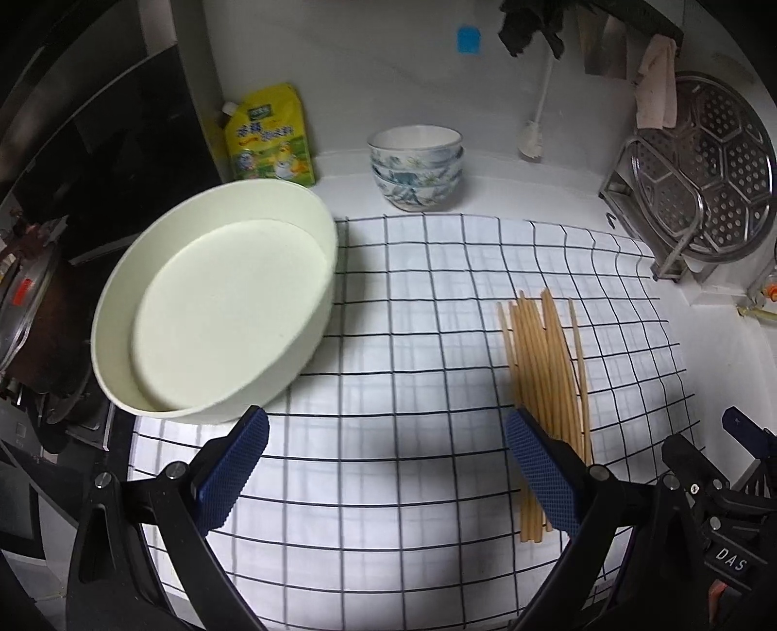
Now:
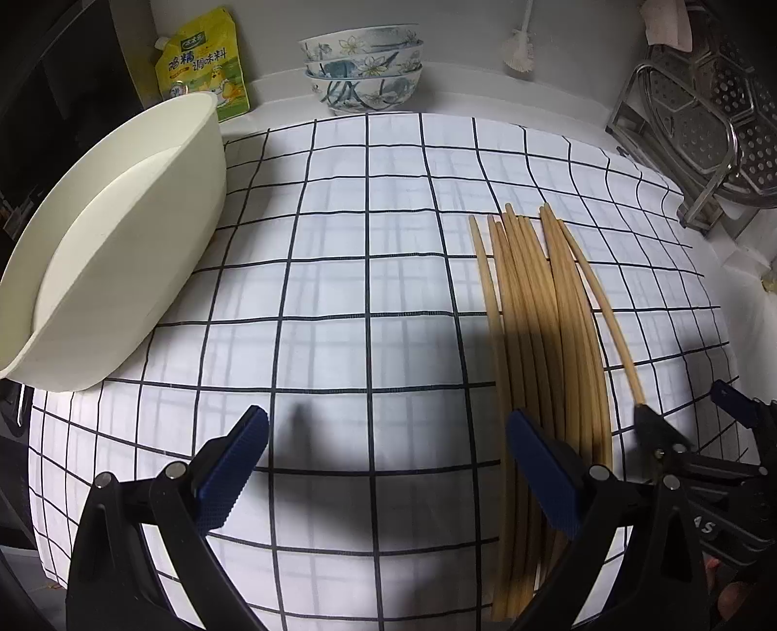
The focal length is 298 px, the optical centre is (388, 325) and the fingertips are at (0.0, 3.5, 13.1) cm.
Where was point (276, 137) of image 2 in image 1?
[355, 227]
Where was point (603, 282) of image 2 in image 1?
[581, 339]
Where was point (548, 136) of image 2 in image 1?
[550, 228]
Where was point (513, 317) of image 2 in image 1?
[523, 367]
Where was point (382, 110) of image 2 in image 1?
[434, 209]
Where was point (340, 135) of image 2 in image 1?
[405, 232]
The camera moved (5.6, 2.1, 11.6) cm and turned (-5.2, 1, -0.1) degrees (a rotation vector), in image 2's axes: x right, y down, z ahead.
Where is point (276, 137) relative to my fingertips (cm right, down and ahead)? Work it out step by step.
Match in image 1: (355, 227)
Lens distortion: too large to triangulate
Depth ≈ 21.8 cm
Right of the camera ≈ -10.2 cm
Down from the camera ≈ -17.2 cm
Offset = (right, down, depth) − fingertips = (-10.2, -17.2, 21.8) − (0.0, 3.5, 13.1) = (-10.2, -20.7, 8.7) cm
If I closed now, would that point be between the fingertips? no
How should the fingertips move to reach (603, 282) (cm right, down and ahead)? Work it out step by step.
Match in image 1: (581, 339)
Lens distortion: too large to triangulate
Depth ≈ 16.8 cm
Right of the camera ≈ 15.2 cm
Down from the camera ≈ -3.1 cm
Offset = (right, down, depth) − fingertips = (15.2, -3.1, 16.8) − (0.0, 3.5, 13.1) = (15.2, -6.6, 3.7) cm
If I closed now, would that point be between the fingertips? no
